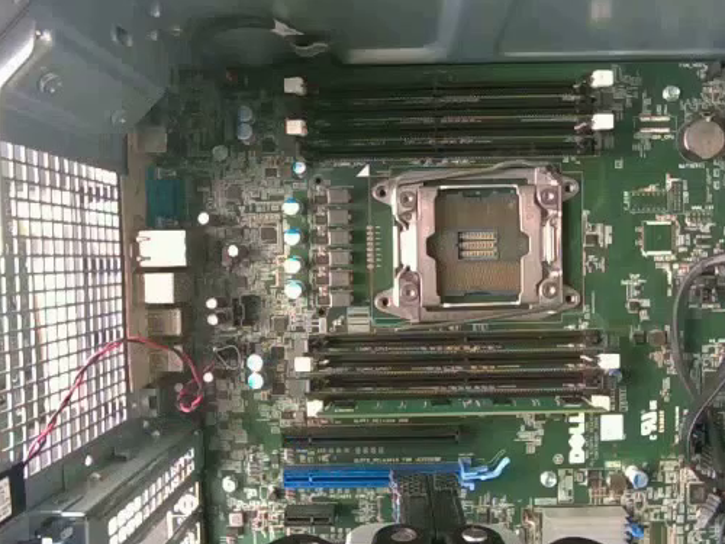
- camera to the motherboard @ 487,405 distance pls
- Approx. 28.5 cm
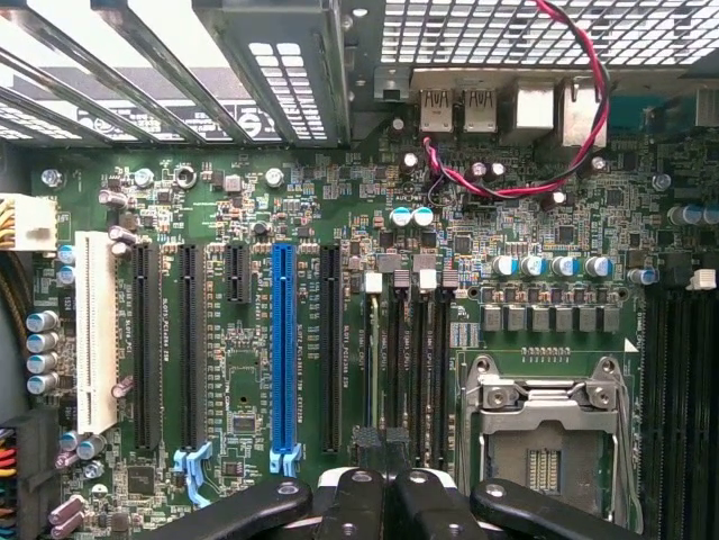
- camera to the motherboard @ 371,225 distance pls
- Approx. 19.6 cm
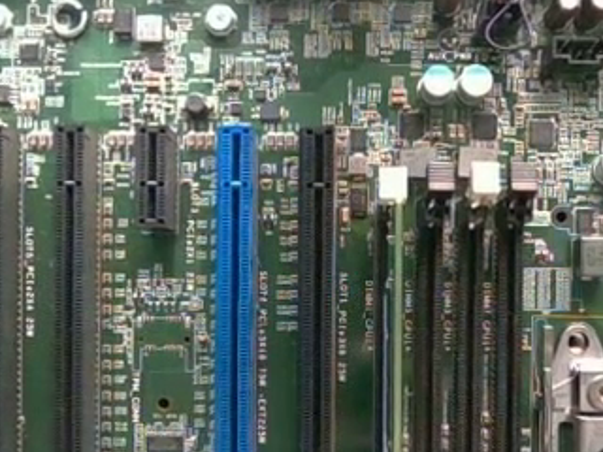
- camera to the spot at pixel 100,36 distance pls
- Approx. 20.2 cm
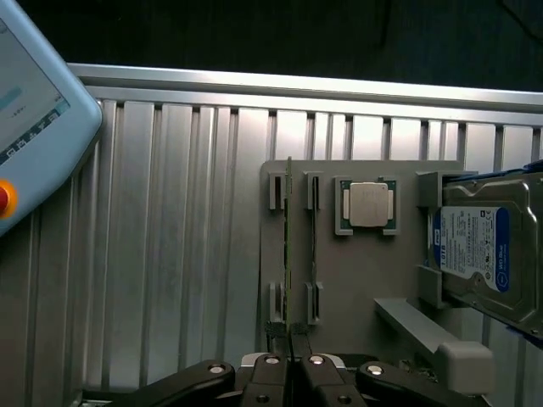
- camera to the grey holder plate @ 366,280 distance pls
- Approx. 33.9 cm
